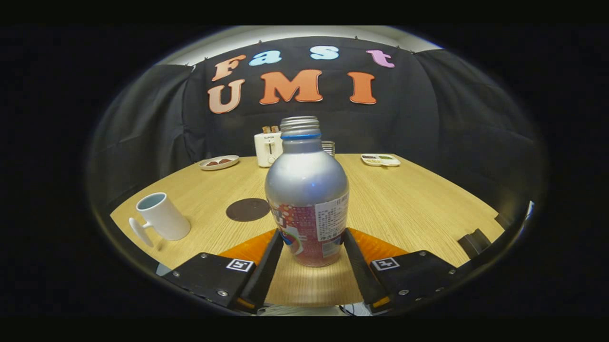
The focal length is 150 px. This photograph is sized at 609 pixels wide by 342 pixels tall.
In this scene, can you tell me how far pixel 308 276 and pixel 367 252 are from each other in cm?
10.2

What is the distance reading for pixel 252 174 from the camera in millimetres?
543

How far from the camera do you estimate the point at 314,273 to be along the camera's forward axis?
149 millimetres

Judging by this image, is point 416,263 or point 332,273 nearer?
point 416,263

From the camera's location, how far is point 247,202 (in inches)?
13.09

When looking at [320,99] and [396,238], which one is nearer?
[396,238]

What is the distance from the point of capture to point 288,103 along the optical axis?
2.562 ft

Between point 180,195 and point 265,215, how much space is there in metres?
0.364

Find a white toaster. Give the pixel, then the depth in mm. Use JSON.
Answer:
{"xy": [268, 148], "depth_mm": 625}

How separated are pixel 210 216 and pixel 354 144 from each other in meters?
0.815

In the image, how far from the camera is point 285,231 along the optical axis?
0.119m

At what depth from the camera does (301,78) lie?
0.707m

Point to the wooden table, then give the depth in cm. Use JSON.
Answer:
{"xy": [409, 199], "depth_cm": 30.7}

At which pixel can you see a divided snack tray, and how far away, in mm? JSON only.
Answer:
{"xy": [381, 159], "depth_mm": 645}

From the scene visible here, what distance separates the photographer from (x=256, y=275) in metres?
0.065

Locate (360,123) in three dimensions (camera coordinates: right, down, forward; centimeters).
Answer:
(29.4, -32.7, 80.0)

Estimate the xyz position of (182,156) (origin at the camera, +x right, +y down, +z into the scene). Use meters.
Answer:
(-0.953, -0.147, 0.854)

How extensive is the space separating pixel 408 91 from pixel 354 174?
2.510 feet

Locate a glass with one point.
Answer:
(329, 147)

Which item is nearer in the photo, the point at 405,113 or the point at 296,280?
the point at 296,280

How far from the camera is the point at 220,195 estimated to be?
37.1 cm
